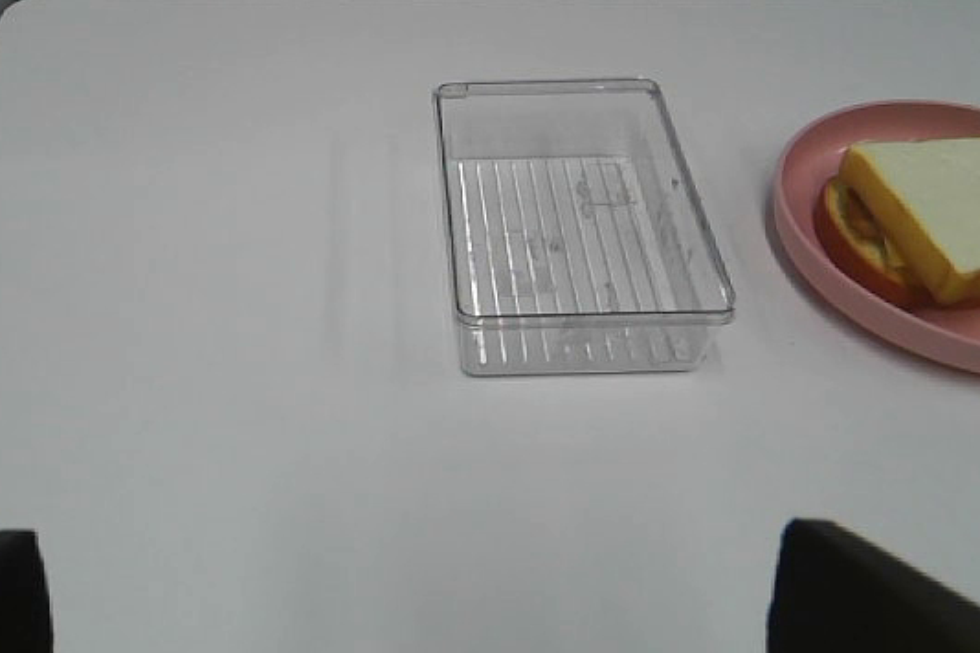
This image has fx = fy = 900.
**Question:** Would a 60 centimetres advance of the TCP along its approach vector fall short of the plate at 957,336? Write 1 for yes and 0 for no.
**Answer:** 0

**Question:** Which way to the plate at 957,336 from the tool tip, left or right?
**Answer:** Right.

